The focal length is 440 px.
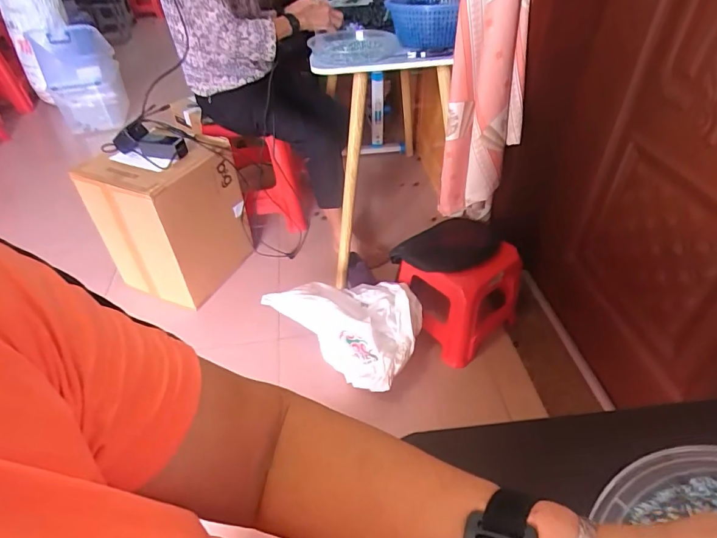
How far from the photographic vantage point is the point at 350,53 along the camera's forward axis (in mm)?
1149

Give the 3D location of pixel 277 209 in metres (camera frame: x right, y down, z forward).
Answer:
(-0.321, -0.234, 1.751)

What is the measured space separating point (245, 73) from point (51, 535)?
1536 millimetres

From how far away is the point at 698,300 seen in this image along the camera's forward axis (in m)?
0.88

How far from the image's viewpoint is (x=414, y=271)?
1271 mm

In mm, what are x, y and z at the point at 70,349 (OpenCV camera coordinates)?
(-127, 35, 195)

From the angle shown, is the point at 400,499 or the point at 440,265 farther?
the point at 440,265

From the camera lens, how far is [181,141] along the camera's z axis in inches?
55.06

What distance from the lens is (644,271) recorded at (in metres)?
1.01

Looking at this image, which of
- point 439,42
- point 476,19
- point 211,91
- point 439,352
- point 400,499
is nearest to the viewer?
point 400,499

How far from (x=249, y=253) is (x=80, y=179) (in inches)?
22.51

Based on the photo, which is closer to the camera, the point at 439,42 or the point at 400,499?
the point at 400,499

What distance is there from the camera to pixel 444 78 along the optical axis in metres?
1.21

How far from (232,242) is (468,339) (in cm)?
89.9

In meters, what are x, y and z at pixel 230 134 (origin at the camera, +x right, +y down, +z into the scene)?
(-0.439, -0.464, 1.528)

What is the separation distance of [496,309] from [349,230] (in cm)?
53.0

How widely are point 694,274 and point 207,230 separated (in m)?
1.38

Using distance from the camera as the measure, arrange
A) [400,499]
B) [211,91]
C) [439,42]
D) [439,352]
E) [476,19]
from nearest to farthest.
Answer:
[400,499]
[476,19]
[439,42]
[439,352]
[211,91]

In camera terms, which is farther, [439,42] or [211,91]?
[211,91]

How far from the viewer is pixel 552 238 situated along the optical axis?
4.407ft

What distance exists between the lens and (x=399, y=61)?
1119 millimetres

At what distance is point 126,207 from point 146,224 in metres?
0.07

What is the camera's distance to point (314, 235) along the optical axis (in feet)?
5.62
